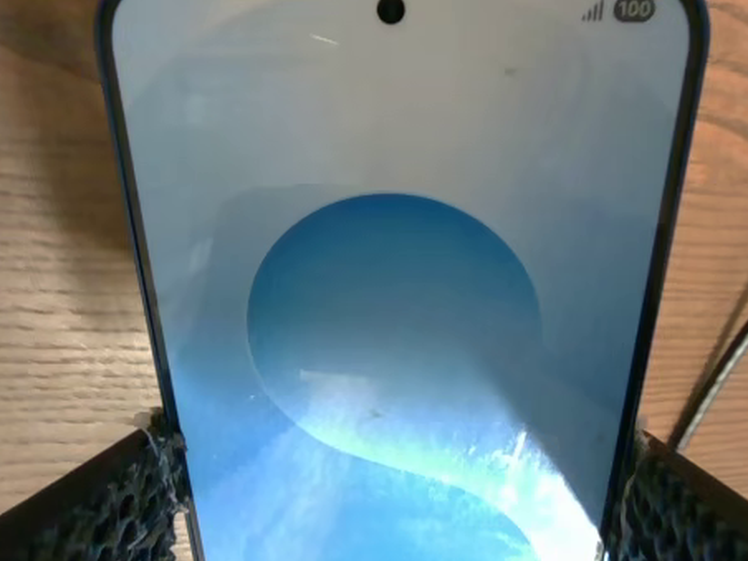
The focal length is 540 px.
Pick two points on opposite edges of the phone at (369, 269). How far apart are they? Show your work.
Actual size ~ 7.8 cm
Edges: (139, 269), (662, 269)
Apparent size = 662 - 139 = 523 px
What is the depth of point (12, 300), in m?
0.113
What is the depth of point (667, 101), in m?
0.070
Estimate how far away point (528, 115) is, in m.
0.071
